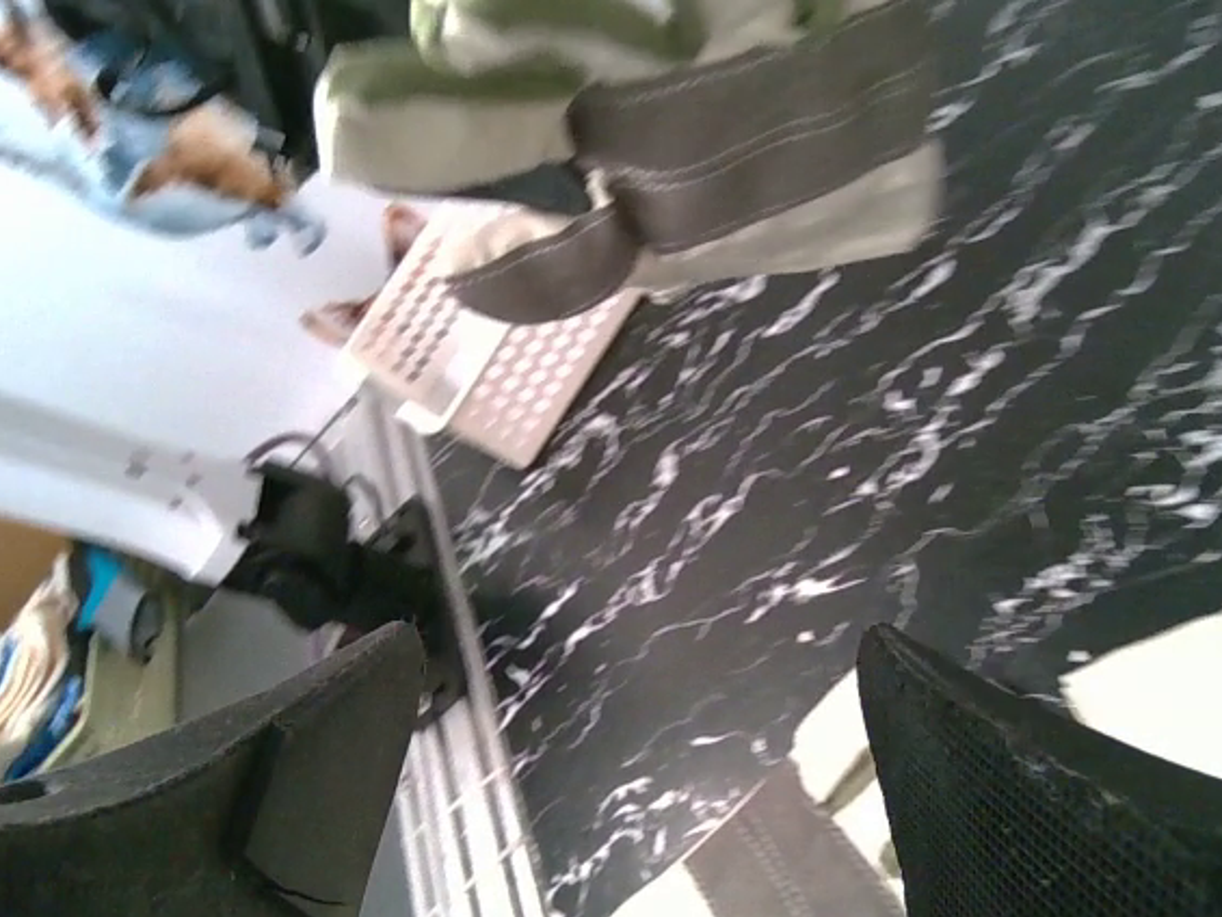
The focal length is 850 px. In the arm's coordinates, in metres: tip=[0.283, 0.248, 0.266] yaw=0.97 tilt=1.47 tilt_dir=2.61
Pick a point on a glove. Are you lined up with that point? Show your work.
Glove: at (697, 109)
Where the gripper would land if lowered vertically: (1028, 878)
Error right in the image ≈ 0.010 m (measured parallel to the ground, though from here the point appears left of the landing spot)
Error up in the image ≈ 0.173 m
Image right, in the arm's axes = (cos(yaw), sin(yaw)) = (cos(0.97), sin(0.97)) = (0.565, 0.825)
Image up, in the arm's axes = (-sin(yaw), cos(yaw)) = (-0.825, 0.565)
Move = error right × image right + error up × image up = 0.010 × (0.565, 0.825) + 0.173 × (-0.825, 0.565) = (-0.137, 0.106) m
Goal = tip + move = (0.283, 0.248) + (-0.137, 0.106) = (0.146, 0.354) m
Length of the move = √((-0.137)² + 0.106²) = 0.173 m
Lined up (within 0.02 m)? 0.173 ≥ 0.02, so no
